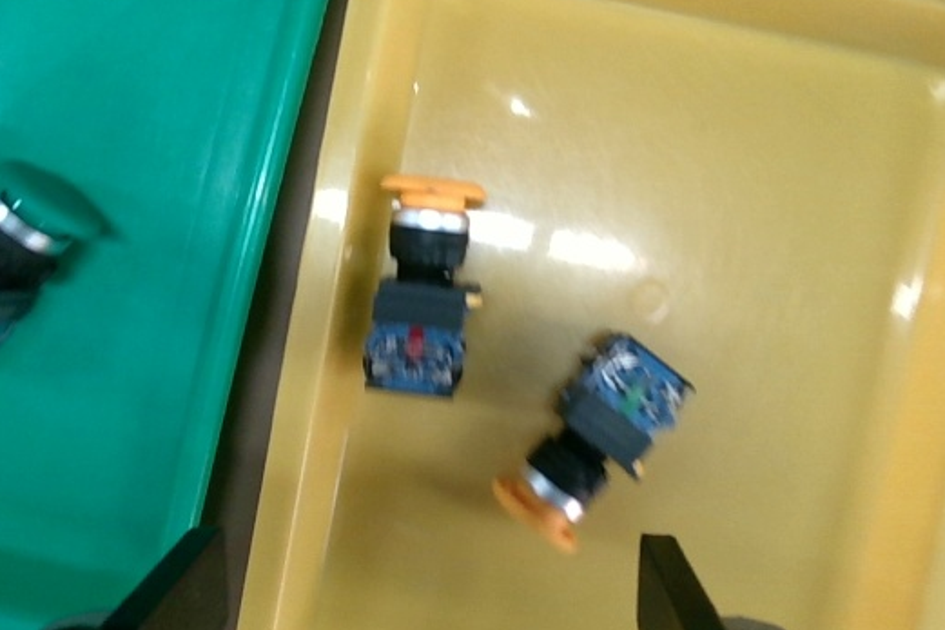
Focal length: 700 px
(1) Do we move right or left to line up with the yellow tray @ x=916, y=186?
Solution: Right
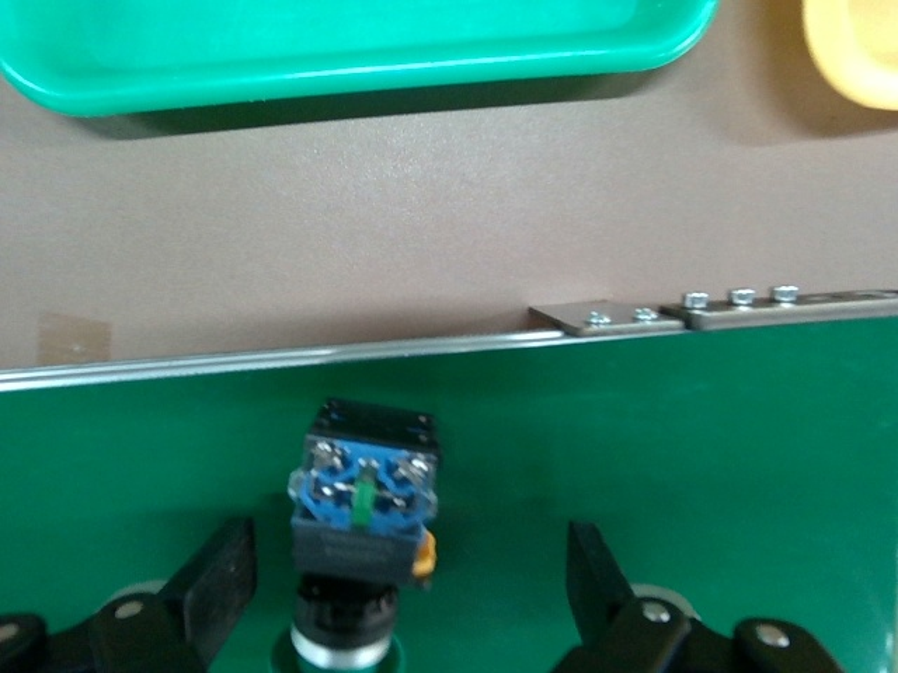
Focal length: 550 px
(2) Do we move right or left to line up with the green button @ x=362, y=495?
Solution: Left
